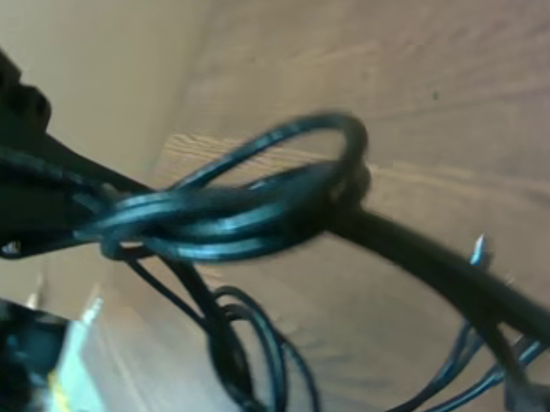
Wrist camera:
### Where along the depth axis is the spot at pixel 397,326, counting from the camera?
43.8 centimetres

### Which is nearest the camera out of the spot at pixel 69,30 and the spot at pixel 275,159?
the spot at pixel 275,159

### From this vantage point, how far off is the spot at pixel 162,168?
93.0 centimetres

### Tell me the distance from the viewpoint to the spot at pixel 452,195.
44.7 centimetres

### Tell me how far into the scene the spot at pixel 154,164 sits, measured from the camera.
96.7 centimetres

